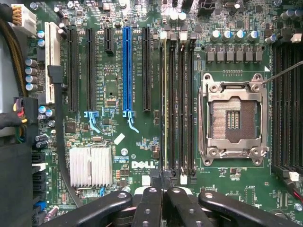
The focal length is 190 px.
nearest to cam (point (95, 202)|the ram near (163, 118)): point (95, 202)
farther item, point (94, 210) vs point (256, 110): point (256, 110)
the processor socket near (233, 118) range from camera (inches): 8.1
